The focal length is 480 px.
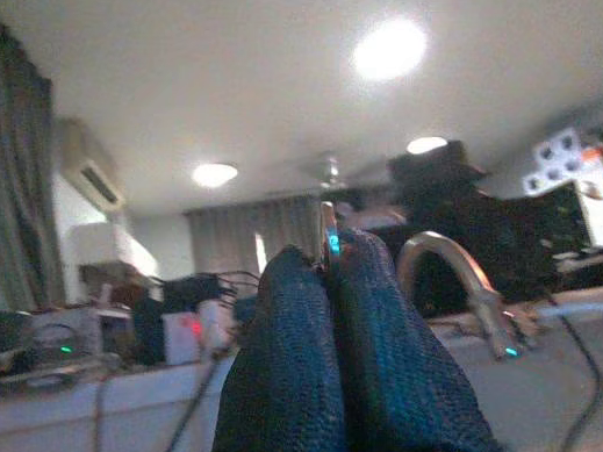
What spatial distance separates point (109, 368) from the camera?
1.655 feet

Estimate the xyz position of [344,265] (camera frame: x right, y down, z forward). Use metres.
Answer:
(0.007, 0.007, 0.082)

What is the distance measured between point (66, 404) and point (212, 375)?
155 mm

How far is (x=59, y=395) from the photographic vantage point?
474mm

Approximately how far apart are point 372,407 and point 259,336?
1.9 centimetres

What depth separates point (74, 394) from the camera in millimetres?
476

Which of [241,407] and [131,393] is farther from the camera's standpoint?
[131,393]

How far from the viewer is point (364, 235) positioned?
0.306 ft

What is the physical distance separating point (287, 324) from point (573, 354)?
622 millimetres

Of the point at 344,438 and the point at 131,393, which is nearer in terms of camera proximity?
the point at 344,438

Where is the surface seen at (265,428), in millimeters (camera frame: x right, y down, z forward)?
(-4, 25, 56)

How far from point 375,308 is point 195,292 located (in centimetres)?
52.5

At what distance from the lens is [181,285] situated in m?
0.576

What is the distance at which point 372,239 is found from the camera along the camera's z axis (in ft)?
0.303

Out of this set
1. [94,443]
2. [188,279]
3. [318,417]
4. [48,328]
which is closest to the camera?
[318,417]

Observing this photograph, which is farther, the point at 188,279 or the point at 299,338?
the point at 188,279

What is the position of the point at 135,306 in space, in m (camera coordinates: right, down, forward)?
(-0.208, 0.101, 0.569)

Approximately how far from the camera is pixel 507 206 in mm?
669

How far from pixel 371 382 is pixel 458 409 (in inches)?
0.45

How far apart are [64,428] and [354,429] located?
53.0 cm

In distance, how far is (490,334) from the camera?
0.333 meters

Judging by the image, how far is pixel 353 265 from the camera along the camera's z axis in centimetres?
8.1

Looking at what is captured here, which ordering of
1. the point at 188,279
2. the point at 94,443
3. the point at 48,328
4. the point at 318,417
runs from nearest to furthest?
the point at 318,417, the point at 94,443, the point at 188,279, the point at 48,328
